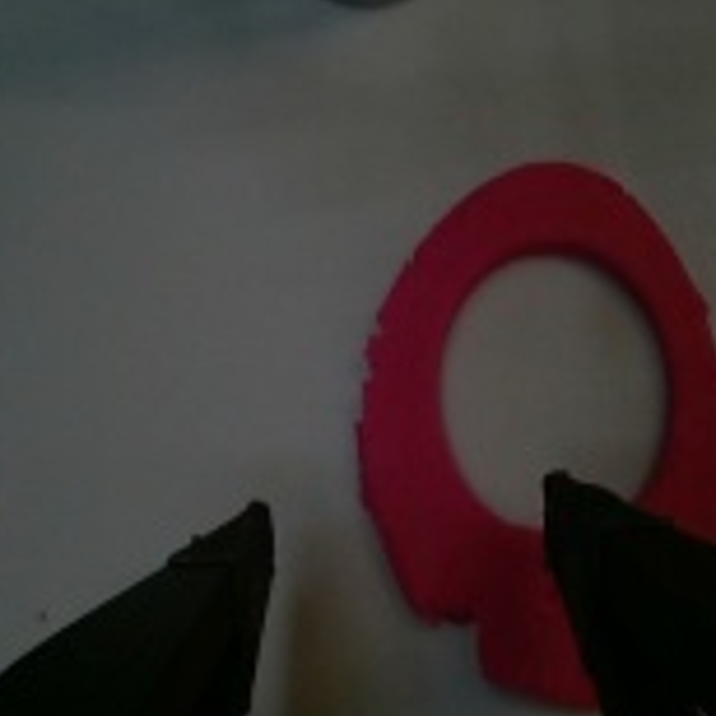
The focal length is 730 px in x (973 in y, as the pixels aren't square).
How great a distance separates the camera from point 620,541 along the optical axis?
108mm

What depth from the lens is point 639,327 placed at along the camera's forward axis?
18.2 cm

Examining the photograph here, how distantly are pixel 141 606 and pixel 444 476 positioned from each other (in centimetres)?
8.9

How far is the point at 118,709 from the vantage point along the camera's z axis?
77 millimetres

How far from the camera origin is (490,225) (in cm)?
18.7

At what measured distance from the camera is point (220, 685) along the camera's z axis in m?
0.116

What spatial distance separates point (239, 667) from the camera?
0.122 meters

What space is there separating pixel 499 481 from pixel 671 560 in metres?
0.077

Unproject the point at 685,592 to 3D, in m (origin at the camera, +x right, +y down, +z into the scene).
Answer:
(0.042, 0.023, 0.091)

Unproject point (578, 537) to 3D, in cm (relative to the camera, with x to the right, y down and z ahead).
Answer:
(3.8, 2.3, 12.3)

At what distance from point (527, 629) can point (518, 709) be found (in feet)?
0.048

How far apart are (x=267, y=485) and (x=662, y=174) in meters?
0.120

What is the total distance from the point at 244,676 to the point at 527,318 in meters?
0.100

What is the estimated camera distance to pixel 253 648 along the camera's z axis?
12.8cm

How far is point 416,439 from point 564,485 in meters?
0.048

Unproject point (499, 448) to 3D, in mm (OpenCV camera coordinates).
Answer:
(35, 17, 178)

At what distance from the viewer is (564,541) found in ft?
0.430

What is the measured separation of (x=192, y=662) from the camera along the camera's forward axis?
95 millimetres
